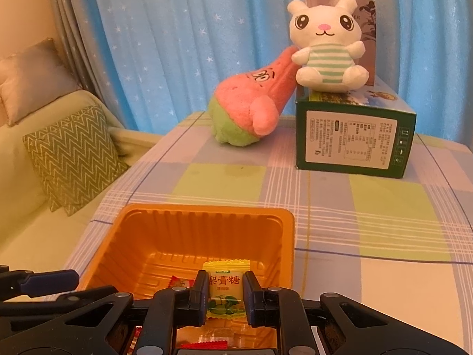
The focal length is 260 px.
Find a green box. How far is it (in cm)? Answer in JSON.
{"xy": [361, 131], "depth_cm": 35.6}
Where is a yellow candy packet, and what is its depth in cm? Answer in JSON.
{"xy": [225, 273], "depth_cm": 13.5}
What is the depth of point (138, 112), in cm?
120.0
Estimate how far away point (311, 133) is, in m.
0.39
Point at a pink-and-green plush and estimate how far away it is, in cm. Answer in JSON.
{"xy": [248, 102], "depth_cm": 44.8}
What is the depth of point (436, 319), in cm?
21.0
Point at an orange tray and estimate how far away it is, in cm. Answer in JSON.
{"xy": [152, 244], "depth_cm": 33.9}
